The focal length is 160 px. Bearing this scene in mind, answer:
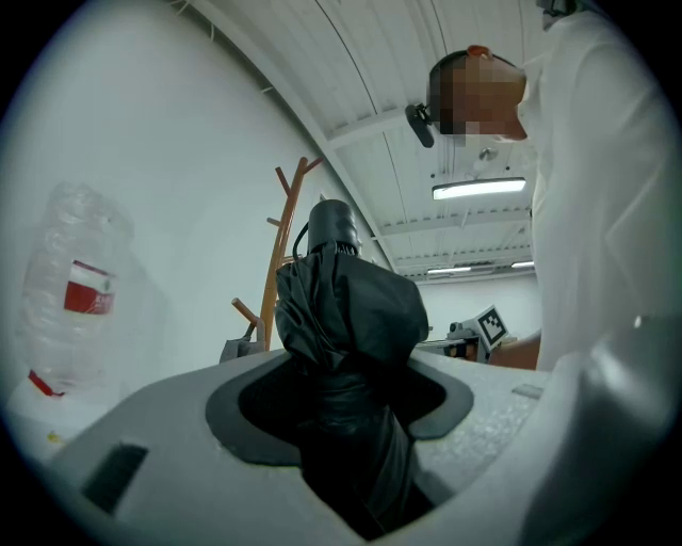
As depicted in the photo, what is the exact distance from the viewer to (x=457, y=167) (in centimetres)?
150.7

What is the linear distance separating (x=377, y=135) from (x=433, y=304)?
4790 mm

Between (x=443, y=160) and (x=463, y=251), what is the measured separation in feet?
9.338

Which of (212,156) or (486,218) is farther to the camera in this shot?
(486,218)

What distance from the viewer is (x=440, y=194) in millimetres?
1582

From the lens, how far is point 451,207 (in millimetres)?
2180

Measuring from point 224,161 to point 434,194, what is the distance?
1964mm

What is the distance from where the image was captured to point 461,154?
1.323m

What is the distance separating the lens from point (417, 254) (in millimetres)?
3929

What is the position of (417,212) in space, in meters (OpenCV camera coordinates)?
(1.244, -0.956, 2.442)

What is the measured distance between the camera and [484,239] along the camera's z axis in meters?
2.848

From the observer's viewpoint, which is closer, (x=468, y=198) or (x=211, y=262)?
(x=211, y=262)

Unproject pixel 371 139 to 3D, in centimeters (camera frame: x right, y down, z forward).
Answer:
(30.5, -137.1, 139.1)

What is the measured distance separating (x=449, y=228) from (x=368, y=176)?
167.5 centimetres

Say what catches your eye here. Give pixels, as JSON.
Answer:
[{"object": "umbrella", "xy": [352, 320]}]

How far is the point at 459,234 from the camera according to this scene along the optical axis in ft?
9.303

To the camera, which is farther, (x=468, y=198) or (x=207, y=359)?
(x=468, y=198)

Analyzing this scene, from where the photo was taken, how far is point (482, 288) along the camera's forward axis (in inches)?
159.50
